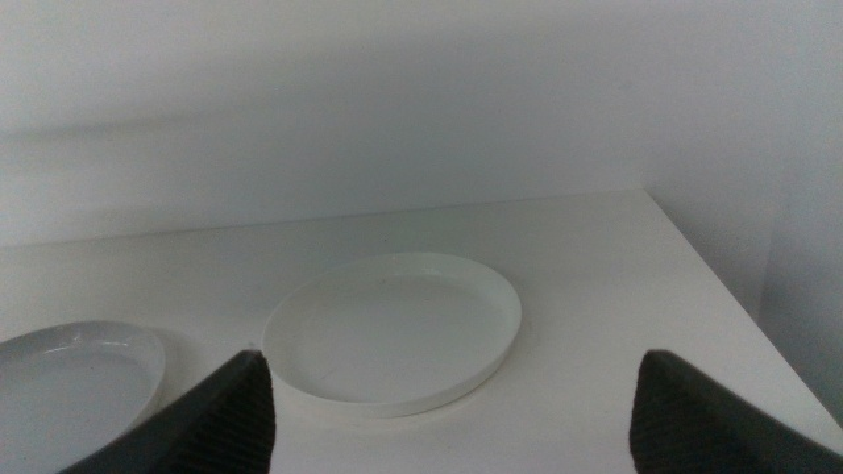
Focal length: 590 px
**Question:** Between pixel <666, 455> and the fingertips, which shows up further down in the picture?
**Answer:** In the picture, pixel <666, 455> appears further down.

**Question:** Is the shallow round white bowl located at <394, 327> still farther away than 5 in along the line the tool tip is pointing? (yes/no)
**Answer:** Yes.

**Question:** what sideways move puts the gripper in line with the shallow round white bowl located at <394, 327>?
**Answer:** Looks like 3 cm to the left.

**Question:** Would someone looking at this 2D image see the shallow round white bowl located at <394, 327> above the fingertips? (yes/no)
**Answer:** Yes.

